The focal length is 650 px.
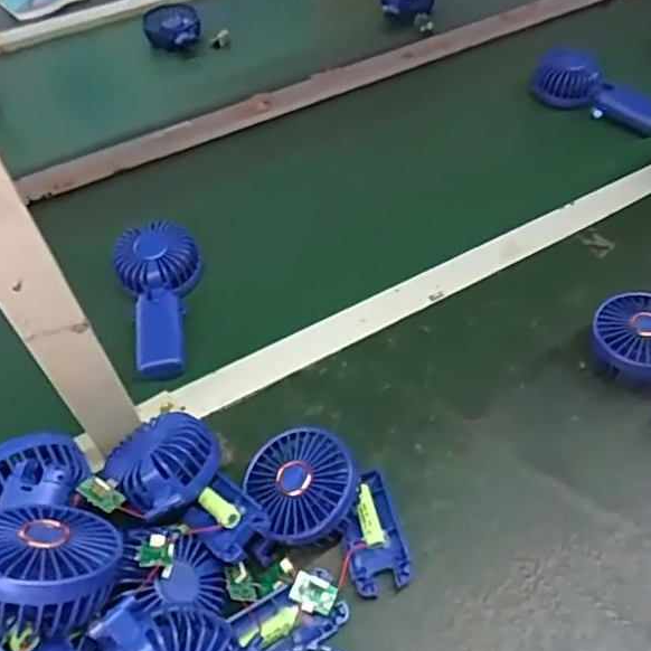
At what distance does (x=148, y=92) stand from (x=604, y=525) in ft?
3.121

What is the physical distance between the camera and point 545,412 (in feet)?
1.858

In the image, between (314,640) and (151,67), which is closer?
(314,640)

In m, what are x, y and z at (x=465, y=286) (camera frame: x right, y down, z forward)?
(0.144, -0.039, 0.664)

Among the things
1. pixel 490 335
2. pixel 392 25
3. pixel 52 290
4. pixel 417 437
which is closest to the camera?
pixel 52 290

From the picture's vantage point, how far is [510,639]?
1.446ft

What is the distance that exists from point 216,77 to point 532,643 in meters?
0.948

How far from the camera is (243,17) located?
1019 millimetres

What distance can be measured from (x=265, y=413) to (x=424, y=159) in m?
0.444

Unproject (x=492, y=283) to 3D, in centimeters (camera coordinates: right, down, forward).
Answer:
(17.1, -4.3, 66.3)

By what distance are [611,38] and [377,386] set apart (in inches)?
36.68

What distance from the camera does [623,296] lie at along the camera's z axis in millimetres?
587

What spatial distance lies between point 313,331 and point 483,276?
0.629 feet

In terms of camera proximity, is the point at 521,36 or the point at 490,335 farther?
the point at 521,36

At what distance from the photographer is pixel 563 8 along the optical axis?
1063 millimetres

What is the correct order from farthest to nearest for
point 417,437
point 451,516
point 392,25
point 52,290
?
point 392,25 → point 417,437 → point 451,516 → point 52,290

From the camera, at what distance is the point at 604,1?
1.117 metres

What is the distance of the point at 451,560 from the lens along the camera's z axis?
476mm

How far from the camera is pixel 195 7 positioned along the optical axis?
1058 millimetres

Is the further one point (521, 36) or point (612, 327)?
point (521, 36)

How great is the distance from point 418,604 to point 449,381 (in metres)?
0.203

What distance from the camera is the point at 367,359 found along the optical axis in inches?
24.02

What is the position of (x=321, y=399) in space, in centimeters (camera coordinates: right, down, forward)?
(-0.3, 6.7, 58.3)
